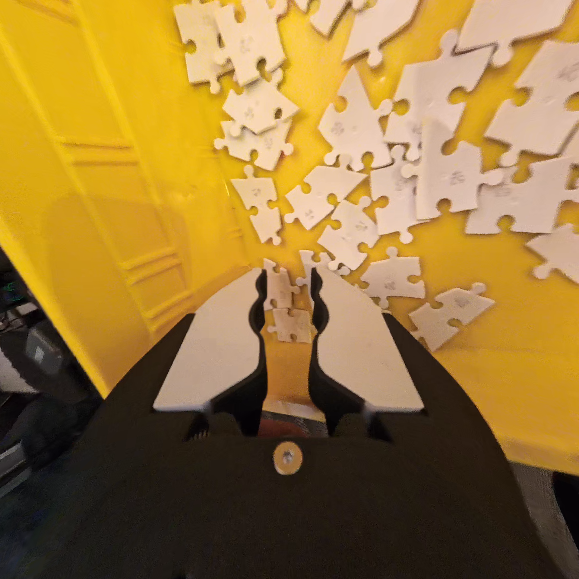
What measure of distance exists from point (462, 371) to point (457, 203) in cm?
8.2

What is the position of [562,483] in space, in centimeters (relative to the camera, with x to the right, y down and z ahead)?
(34.7, 24.6, 30.9)

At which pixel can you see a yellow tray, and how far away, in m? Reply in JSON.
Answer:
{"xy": [125, 156], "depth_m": 0.102}

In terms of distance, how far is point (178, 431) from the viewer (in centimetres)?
5.7

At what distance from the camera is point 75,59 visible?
8.8 centimetres

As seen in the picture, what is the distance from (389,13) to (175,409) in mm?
149

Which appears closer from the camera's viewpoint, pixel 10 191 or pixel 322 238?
pixel 10 191

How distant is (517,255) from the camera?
0.10 meters

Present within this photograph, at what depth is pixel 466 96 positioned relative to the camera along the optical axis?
91 mm

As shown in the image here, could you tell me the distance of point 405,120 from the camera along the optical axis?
100 mm

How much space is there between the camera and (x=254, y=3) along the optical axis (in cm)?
10.2

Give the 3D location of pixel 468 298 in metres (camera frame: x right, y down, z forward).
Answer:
(0.088, 0.004, 0.119)

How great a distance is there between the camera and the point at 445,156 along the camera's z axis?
3.91 inches

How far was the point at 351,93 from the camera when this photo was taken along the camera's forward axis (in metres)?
0.10

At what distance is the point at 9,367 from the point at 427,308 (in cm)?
87.4

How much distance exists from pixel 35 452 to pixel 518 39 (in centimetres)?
154.5

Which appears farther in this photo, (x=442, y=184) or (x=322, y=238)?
(x=322, y=238)

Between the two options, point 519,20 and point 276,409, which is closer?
point 519,20
